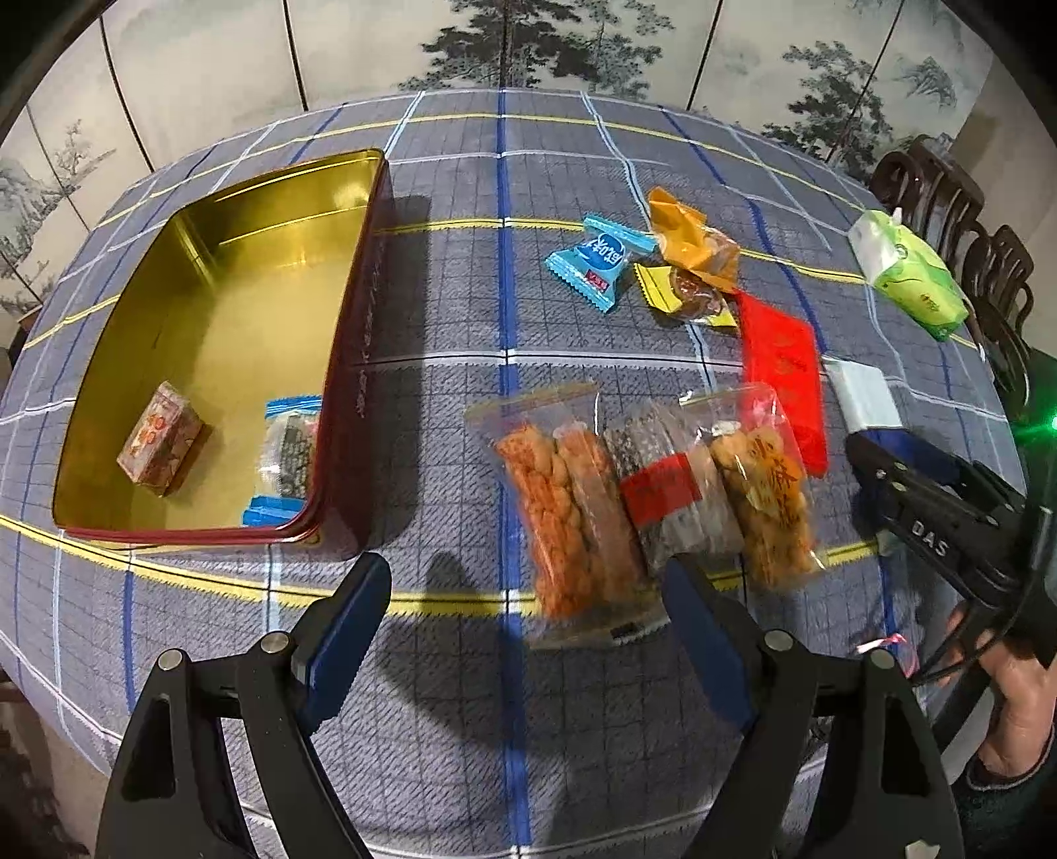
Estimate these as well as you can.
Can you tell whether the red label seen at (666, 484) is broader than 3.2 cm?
no

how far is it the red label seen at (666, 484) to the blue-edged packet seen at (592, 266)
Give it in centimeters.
About 12.1 cm, straight-line.

